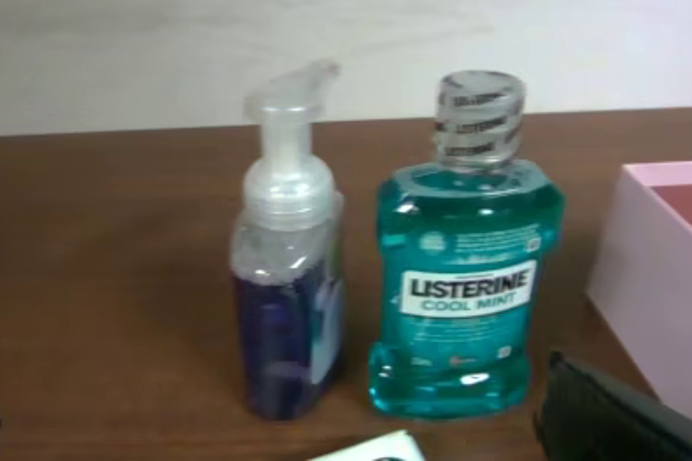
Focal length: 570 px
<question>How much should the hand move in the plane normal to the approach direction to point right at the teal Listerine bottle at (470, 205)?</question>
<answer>7.9 centimeters right; 3.3 centimeters down.</answer>
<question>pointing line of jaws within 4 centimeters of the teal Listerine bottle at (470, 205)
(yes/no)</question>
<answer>No.</answer>
